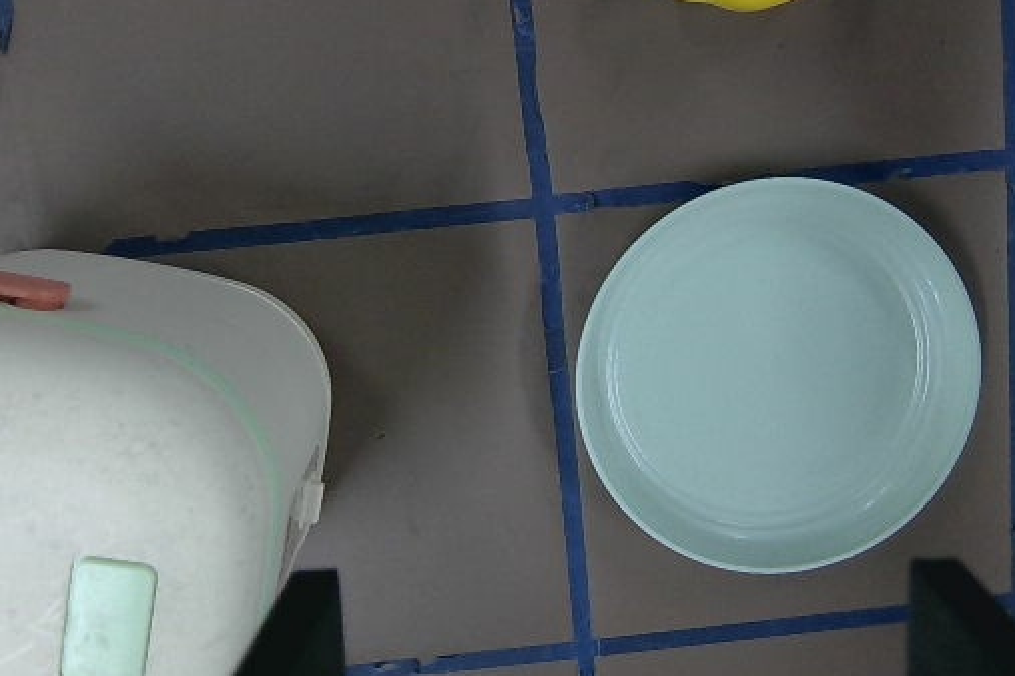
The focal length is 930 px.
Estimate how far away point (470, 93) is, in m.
0.454
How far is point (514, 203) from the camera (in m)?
0.462
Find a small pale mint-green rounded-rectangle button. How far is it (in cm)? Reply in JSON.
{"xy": [111, 592], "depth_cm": 28.9}
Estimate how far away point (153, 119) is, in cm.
45.0
